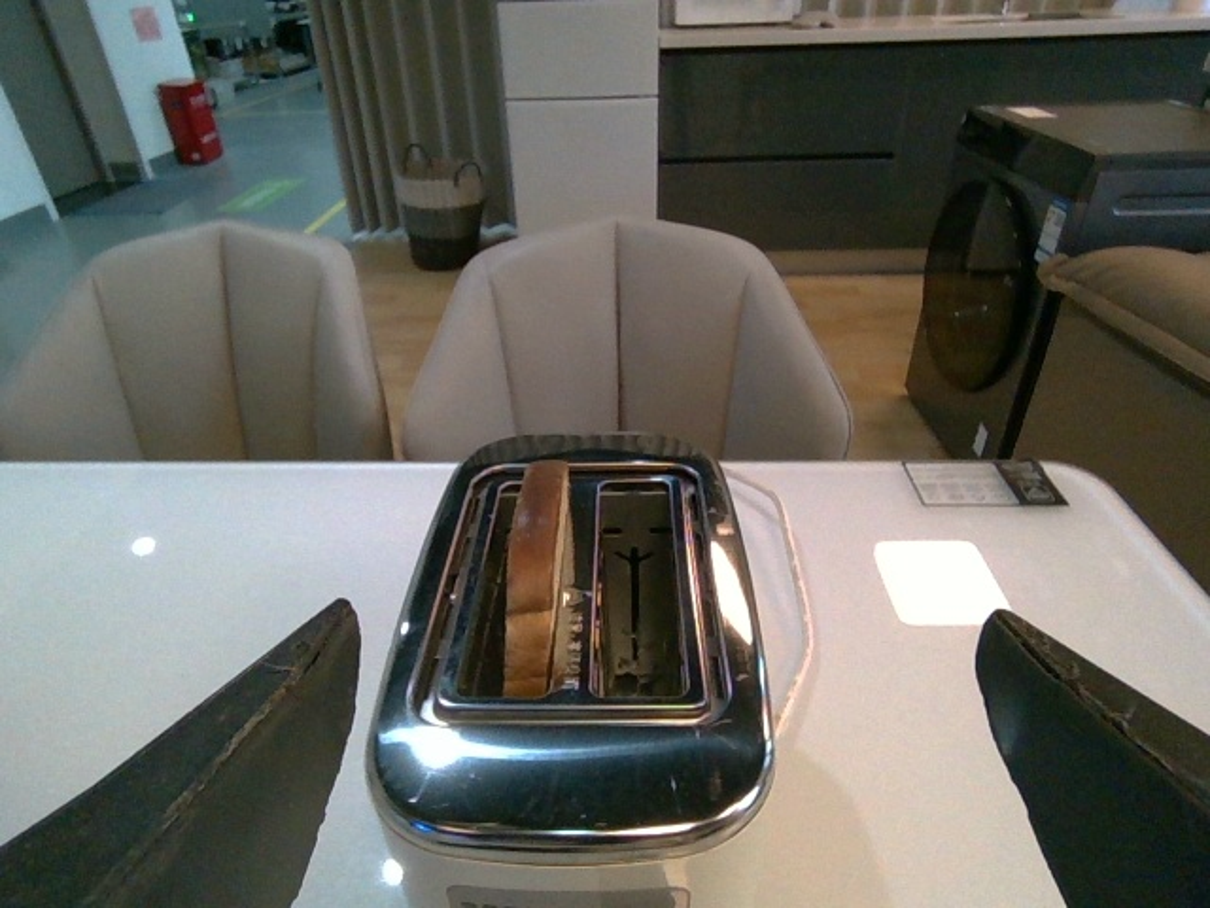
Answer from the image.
**Question:** Estimate how far from the lens the toaster at (568,757) is. I need it in centimetres. Leave out the unit.
**Answer:** 26.5

**Question:** Jaw opening for the bread at (541,566)? I need it in centimetres. Leave out the unit.
**Answer:** 2.2

**Question:** How much distance separates the camera from the bread at (541,566)? I need it in centimetres. Leave out the unit.
**Answer:** 30.2

